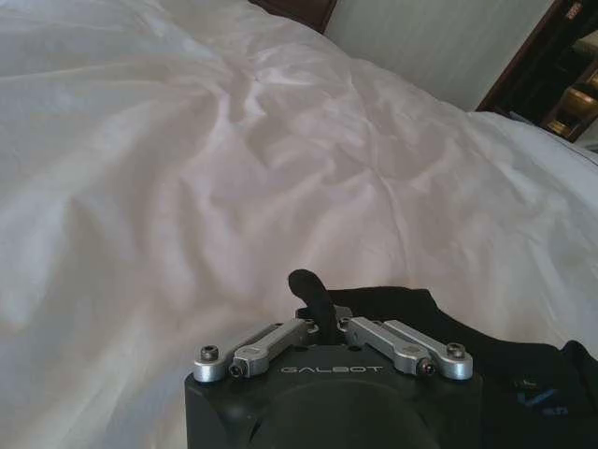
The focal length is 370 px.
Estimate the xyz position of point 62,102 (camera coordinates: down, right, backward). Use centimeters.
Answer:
(-10.3, -19.2, -29.4)

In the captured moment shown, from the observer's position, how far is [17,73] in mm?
289

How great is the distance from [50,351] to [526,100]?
3625mm

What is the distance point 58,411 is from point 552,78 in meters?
3.643

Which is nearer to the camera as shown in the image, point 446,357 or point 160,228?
point 446,357

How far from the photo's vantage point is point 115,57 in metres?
0.397

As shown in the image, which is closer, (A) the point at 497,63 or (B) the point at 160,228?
(B) the point at 160,228

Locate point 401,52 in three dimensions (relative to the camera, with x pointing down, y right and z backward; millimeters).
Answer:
(-1438, 818, -2978)

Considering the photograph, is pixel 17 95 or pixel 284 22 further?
pixel 284 22

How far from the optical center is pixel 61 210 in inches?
8.58

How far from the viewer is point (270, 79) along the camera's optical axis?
0.590 metres

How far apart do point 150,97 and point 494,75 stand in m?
3.443

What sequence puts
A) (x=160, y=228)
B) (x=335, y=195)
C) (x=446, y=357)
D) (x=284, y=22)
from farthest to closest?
(x=284, y=22)
(x=335, y=195)
(x=160, y=228)
(x=446, y=357)

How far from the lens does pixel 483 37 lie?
2.906m

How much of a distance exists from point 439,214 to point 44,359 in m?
0.411

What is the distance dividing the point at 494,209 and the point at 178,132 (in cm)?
46.1

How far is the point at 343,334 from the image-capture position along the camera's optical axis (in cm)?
18.7

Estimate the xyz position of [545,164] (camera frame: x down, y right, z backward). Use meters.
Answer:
(-0.188, 0.700, -1.046)

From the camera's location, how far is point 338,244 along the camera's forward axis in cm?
31.3

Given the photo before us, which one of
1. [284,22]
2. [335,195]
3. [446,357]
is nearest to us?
[446,357]

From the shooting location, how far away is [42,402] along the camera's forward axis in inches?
5.71

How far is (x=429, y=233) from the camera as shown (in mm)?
388

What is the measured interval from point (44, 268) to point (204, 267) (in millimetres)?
89
